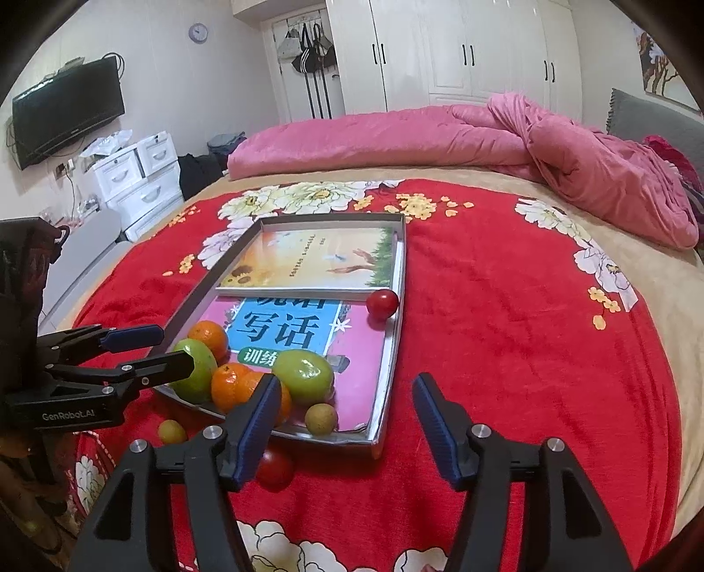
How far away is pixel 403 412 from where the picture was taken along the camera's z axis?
0.589 ft

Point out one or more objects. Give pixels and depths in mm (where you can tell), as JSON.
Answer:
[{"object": "red tomato", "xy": [275, 468], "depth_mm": 150}, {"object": "yellow fruit", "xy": [320, 417], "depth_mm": 164}, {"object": "wall television", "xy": [66, 110]}]

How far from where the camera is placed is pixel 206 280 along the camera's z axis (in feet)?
0.960

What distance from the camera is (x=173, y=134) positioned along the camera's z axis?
55.88 inches

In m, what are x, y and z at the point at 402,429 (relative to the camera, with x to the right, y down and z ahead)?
(0.037, 0.084, 0.170)

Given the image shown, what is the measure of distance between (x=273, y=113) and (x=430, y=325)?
11.428ft

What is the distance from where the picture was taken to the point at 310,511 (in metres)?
0.138

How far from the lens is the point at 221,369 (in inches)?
7.01

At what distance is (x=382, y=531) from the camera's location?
0.121 metres

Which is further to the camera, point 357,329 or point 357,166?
point 357,166

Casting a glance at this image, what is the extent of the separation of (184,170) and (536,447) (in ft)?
6.042

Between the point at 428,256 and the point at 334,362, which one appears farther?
the point at 428,256

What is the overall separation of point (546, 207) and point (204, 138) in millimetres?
2471

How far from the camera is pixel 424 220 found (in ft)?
1.216

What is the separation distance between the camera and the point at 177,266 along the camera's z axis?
36.5 centimetres

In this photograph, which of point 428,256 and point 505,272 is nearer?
point 505,272

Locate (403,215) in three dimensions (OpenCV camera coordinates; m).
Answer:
(0.074, -0.126, 0.350)

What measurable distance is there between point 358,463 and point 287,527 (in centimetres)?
6.8
